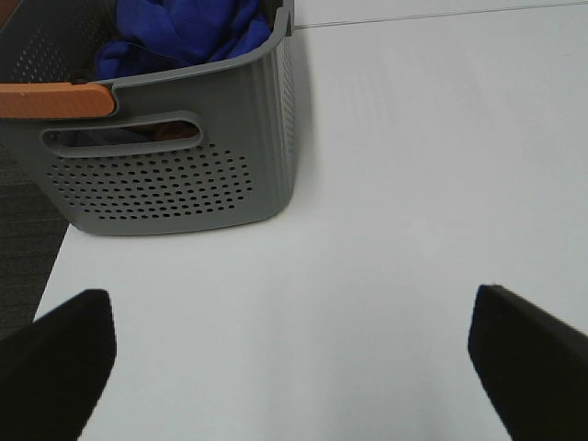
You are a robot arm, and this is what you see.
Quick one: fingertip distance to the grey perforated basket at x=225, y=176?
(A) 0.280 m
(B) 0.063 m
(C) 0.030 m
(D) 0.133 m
A
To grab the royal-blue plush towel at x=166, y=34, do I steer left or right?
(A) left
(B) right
A
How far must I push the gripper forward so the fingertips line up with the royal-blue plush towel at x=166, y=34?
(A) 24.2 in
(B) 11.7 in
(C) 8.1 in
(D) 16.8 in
D
